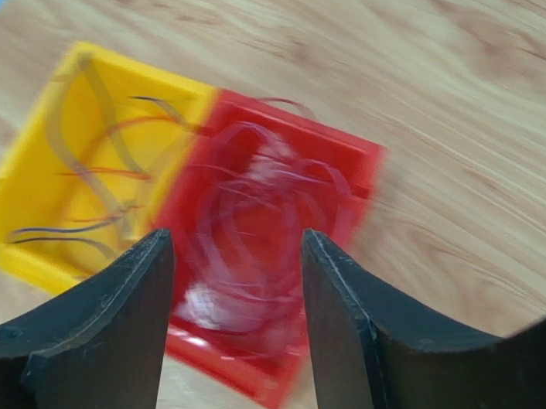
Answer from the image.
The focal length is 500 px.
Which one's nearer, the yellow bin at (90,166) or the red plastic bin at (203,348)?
The red plastic bin
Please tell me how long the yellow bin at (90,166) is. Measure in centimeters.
~17.9 cm
